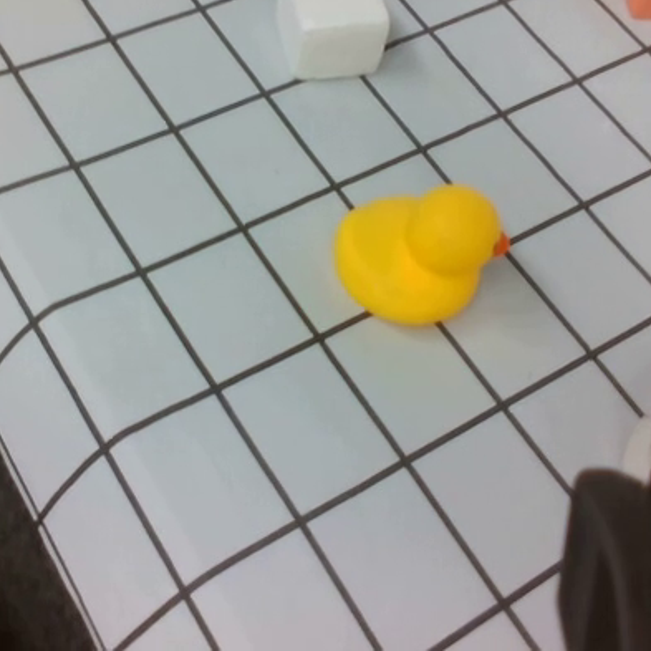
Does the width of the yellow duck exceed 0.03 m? yes
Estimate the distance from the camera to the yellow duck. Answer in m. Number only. 0.328
